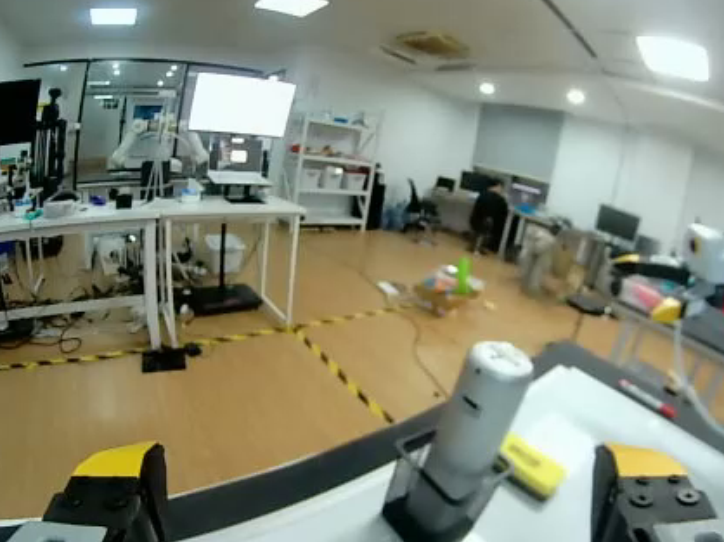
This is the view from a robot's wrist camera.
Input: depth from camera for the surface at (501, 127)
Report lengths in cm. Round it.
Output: I'd estimate 508 cm.
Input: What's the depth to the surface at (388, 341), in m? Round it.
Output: Its depth is about 2.26 m.
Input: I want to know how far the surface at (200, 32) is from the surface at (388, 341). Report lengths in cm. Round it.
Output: I'd say 450 cm.
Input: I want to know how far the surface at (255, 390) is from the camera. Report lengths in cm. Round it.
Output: Approximately 160 cm.
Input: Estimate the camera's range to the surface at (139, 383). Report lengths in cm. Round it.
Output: Depth: 144 cm.
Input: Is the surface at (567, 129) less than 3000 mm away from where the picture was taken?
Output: nope
